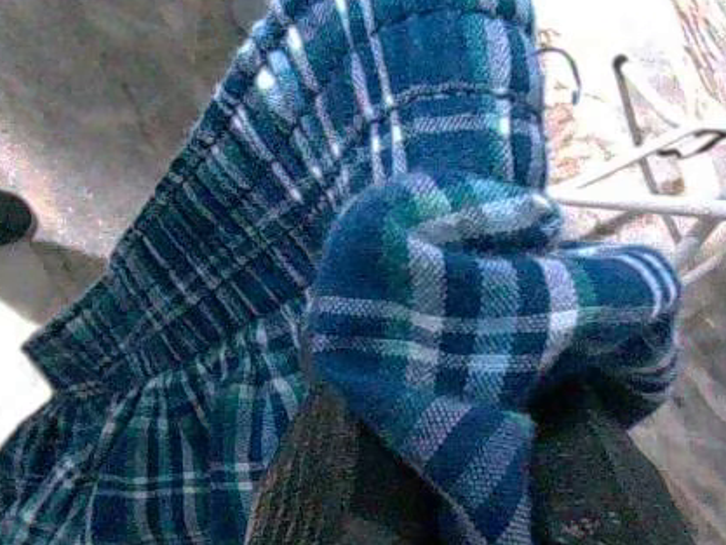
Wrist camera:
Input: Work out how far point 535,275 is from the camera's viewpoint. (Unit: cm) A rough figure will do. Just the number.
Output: 7
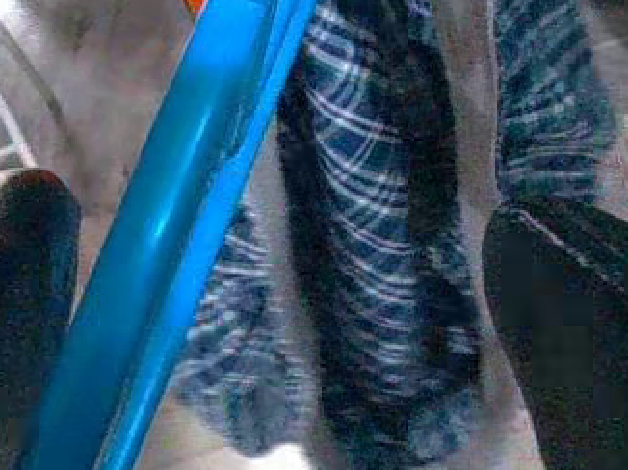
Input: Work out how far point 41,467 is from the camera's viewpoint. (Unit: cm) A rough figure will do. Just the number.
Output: 7
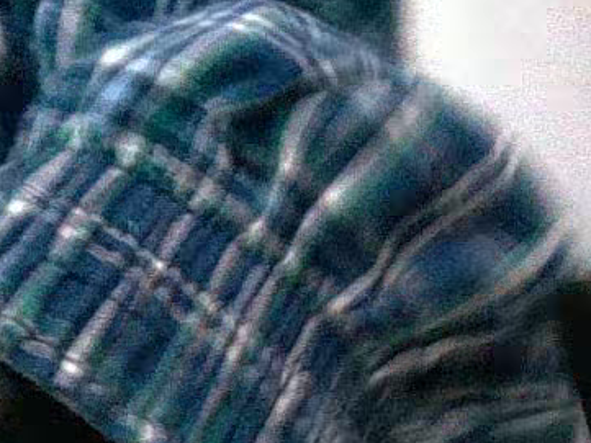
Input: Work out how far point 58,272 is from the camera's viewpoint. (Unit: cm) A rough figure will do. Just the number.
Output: 7
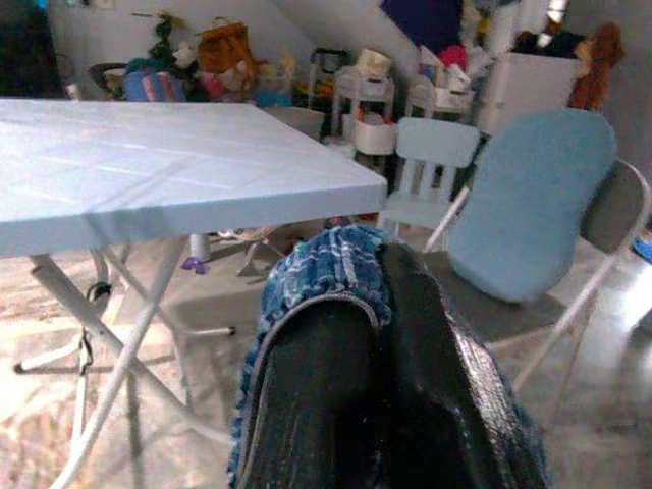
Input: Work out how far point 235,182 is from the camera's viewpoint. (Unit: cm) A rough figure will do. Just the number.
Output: 54
